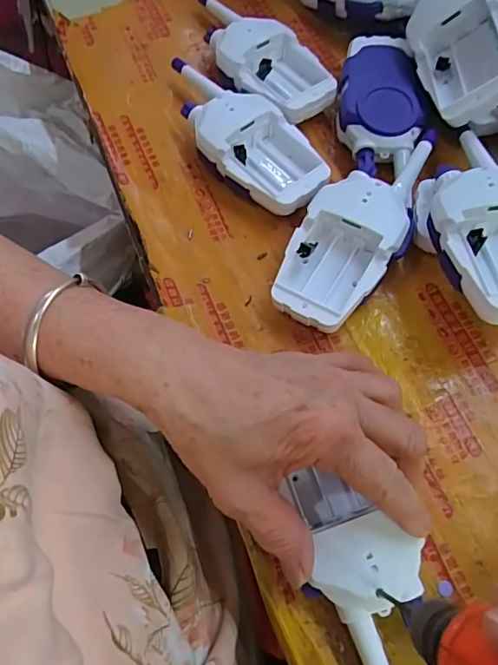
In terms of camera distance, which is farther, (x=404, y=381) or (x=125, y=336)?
(x=404, y=381)

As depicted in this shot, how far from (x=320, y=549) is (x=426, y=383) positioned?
124 mm

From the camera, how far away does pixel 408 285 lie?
33.1cm

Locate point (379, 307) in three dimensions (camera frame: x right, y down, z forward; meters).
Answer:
(0.086, -0.016, 0.321)

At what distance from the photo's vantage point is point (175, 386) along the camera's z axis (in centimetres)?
21.6

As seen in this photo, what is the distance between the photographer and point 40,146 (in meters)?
0.455

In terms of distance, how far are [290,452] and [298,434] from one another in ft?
0.033

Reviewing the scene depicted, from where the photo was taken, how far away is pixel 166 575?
0.261 m

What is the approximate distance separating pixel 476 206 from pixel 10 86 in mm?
478

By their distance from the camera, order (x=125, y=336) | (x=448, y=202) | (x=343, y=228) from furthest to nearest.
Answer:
(x=343, y=228) → (x=448, y=202) → (x=125, y=336)

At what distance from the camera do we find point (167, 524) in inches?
10.73

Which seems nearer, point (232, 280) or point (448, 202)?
point (448, 202)

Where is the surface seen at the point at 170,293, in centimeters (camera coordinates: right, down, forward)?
(-5.3, -2.6, 32.8)

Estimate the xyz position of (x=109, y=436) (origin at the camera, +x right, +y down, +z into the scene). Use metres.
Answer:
(-0.081, 0.060, 0.282)

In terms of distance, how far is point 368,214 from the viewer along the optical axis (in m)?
0.310

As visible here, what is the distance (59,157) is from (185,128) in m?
0.148

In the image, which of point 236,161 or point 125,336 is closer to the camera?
point 125,336

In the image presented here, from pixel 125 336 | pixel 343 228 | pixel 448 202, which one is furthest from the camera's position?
pixel 343 228

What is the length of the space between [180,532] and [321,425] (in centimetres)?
12.7

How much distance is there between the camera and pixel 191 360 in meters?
0.223

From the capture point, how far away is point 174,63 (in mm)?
393

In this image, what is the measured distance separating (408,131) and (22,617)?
35.5 cm

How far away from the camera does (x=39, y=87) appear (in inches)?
20.37
